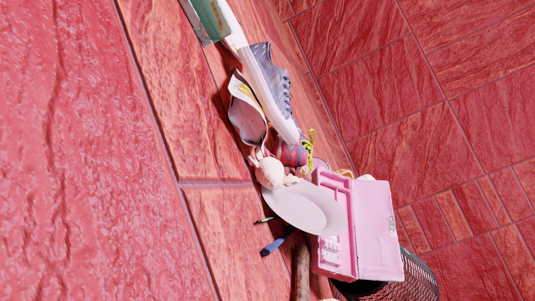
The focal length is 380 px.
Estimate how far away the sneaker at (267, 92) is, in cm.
79.3
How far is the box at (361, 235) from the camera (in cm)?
77.4
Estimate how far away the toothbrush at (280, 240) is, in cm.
64.4
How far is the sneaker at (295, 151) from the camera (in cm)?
92.0
